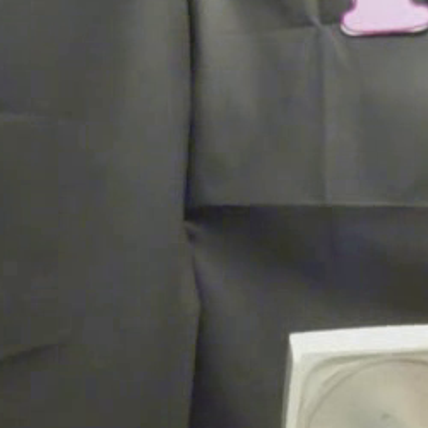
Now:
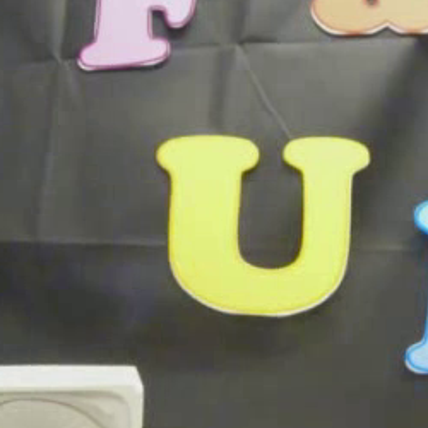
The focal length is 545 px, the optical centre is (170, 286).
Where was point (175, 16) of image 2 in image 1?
out of view
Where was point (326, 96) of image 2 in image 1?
out of view
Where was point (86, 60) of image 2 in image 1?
[350, 26]
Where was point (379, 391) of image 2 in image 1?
out of view
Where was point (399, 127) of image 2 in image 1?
out of view
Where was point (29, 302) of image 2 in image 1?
[321, 266]
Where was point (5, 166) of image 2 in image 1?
[283, 131]
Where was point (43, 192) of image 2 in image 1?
[328, 156]
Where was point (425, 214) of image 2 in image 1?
out of view
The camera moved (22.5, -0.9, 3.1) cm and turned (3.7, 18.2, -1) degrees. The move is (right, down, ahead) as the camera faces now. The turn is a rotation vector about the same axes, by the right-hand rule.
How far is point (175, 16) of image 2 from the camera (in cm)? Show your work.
Same point in image 1: out of view, so can't triangulate
Depth by eye ≈ 94.9 cm
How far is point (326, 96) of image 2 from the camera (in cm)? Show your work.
Same point in image 1: out of view, so can't triangulate
Depth by eye ≈ 85.9 cm
